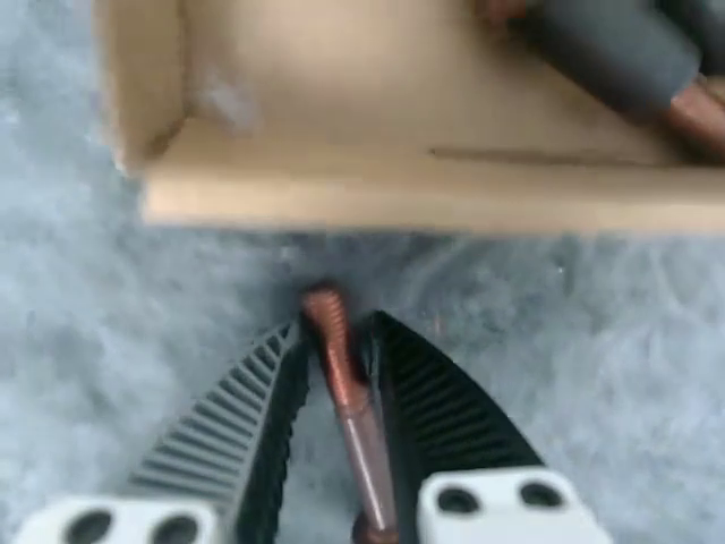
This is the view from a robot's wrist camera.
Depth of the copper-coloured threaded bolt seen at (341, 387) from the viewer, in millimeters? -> Roughly 114 millimeters.
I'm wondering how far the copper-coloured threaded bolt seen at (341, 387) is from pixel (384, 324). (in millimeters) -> Roughly 17 millimeters.
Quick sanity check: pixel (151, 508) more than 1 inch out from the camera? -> Yes.
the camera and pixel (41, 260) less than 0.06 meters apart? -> No.
